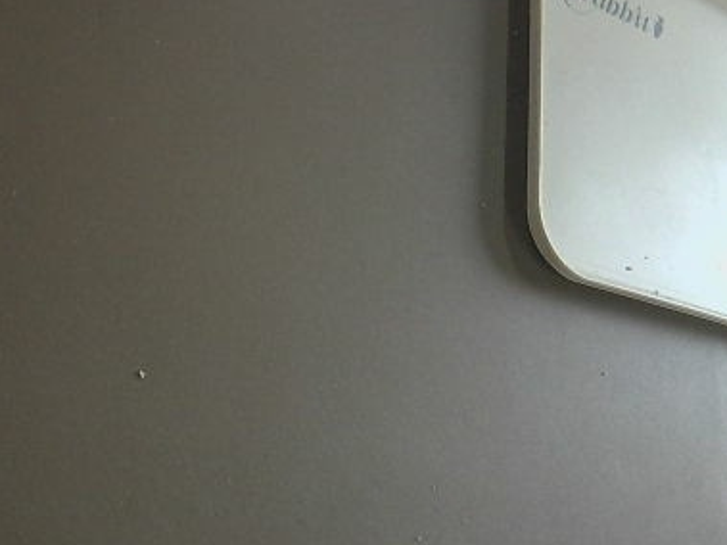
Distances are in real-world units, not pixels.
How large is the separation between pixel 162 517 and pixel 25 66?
0.167 meters

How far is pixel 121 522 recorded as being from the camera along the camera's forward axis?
0.986ft

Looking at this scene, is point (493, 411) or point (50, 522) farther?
point (493, 411)

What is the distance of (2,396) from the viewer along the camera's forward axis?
285 millimetres

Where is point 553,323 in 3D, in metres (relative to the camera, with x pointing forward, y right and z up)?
(0.447, 0.093, -0.025)

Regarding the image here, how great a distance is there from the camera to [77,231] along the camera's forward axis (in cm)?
31.0

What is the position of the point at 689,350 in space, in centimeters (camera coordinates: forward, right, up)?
(50.7, 17.9, -4.3)

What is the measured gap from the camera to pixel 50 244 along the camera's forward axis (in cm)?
30.4

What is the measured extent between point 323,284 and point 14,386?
0.434 feet

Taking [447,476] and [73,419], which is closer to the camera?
[73,419]

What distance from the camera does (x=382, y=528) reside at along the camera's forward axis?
1.194 ft

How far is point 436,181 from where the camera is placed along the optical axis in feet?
1.371

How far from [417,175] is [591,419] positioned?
0.151 metres

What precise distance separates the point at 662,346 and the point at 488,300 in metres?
0.127

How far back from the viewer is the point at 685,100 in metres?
0.547

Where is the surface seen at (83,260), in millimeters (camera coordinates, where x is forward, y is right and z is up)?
(310, -99, 4)

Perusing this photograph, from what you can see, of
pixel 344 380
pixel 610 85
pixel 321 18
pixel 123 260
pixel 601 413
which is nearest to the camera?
pixel 123 260

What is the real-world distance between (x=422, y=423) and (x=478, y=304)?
66mm

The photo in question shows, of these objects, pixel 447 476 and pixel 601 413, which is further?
pixel 601 413

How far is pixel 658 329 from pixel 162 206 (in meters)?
0.290

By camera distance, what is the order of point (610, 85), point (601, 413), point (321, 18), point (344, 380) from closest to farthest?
1. point (344, 380)
2. point (321, 18)
3. point (601, 413)
4. point (610, 85)

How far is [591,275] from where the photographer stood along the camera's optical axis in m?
0.464

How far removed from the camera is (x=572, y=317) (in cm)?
45.6
